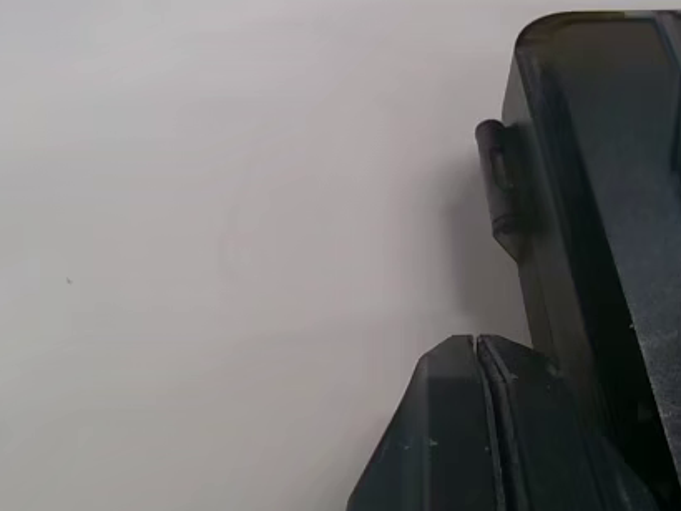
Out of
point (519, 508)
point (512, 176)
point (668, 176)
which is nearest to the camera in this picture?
point (519, 508)

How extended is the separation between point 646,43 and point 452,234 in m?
0.050

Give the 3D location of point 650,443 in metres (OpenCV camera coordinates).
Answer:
(0.036, 0.022, 0.071)

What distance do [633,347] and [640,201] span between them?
0.084ft

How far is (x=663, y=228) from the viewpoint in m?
0.089

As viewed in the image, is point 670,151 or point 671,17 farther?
point 671,17

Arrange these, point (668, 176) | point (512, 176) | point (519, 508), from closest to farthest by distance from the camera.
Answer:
point (519, 508) → point (668, 176) → point (512, 176)

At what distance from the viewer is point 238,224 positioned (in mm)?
125

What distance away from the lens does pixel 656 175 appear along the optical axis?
0.096m

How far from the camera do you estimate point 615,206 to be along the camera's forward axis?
9.3 centimetres

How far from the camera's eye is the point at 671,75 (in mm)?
110

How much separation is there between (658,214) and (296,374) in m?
0.061

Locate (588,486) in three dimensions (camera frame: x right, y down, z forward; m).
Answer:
(0.023, 0.021, 0.057)

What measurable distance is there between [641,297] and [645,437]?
0.019m

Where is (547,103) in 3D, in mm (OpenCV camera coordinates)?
(35, -26, 110)

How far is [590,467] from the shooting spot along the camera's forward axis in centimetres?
5.9

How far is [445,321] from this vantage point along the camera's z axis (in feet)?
0.373

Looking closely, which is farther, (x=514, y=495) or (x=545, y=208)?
(x=545, y=208)

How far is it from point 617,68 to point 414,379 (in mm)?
72

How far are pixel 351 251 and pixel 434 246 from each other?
0.015 m

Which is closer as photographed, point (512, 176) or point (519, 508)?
point (519, 508)

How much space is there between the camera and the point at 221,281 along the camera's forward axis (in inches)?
4.68

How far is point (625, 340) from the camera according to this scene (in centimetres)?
7.9
